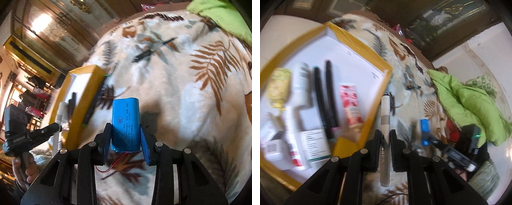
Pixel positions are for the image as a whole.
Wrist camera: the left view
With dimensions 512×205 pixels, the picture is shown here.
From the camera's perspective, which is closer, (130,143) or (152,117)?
(130,143)

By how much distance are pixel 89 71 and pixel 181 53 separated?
0.275 metres

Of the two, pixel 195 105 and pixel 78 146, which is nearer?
pixel 195 105

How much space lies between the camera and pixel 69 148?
20.3 cm

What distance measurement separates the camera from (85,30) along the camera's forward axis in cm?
98.2

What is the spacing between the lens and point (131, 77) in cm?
20.4

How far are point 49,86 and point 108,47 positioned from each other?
3.779 m

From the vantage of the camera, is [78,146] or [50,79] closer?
[78,146]

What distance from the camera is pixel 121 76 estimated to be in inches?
8.79

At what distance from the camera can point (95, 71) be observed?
0.236 m

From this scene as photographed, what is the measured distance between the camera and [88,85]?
0.750 ft

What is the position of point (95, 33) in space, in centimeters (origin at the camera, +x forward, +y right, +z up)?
(103.1, -40.2, 94.8)

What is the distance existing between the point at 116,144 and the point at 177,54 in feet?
0.659

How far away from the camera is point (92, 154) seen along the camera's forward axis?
6.9cm

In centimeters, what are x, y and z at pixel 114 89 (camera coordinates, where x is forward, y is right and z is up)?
(22.0, -2.5, 3.1)

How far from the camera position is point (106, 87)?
0.768 ft

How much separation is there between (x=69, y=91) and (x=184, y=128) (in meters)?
0.429
